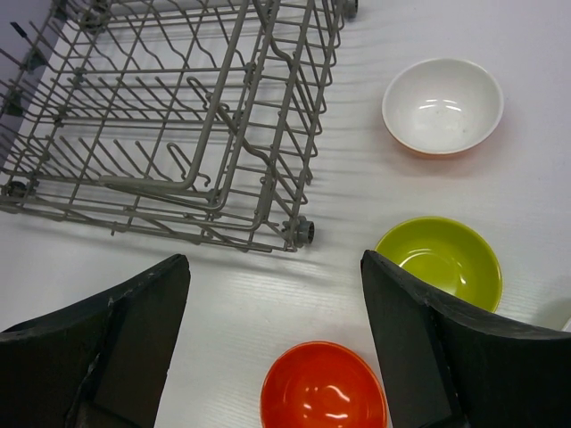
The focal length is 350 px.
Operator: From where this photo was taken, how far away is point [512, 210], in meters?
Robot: Estimated at 0.360 m.
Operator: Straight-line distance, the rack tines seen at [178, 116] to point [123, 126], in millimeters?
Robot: That's roughly 93 mm.
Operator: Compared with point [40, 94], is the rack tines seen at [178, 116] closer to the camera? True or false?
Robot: true
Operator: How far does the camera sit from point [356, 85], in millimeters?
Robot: 457 mm from the camera.
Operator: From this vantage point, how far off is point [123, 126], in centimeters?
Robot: Looks like 51.0 cm.
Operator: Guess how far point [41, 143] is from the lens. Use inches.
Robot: The camera is 21.6 in from point [41, 143].
